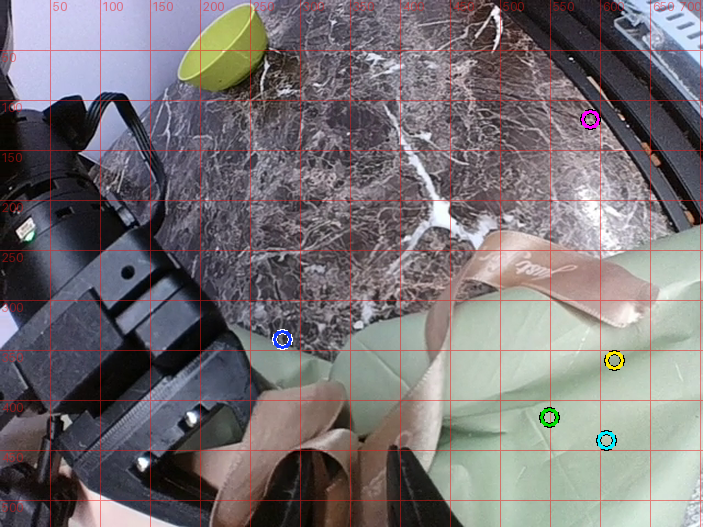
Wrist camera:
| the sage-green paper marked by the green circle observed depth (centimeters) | 12.0 |
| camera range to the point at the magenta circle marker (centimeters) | 17.0 |
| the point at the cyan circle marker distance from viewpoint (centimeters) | 9.8 |
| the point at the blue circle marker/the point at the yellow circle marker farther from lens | point at the blue circle marker |
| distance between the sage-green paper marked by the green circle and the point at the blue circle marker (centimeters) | 16.1 |
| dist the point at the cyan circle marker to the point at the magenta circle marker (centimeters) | 16.8 |
